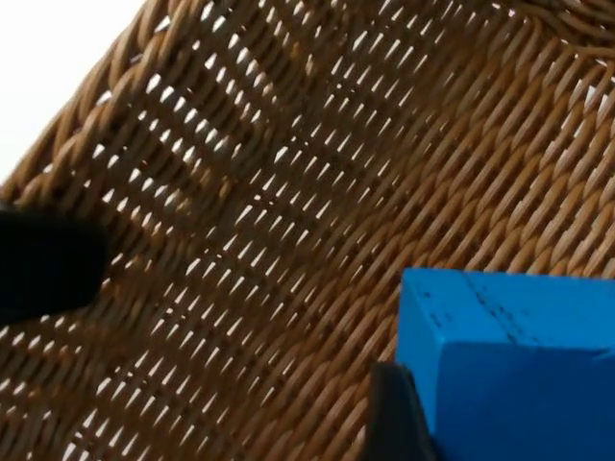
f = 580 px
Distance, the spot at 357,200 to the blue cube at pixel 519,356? ~5.6 inches
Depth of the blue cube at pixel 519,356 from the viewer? ~3.6 inches
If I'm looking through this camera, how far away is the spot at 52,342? ~7.2 inches
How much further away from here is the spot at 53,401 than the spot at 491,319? ~3.3 inches
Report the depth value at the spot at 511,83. ~9.3 inches
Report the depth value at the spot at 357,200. ~9.0 inches
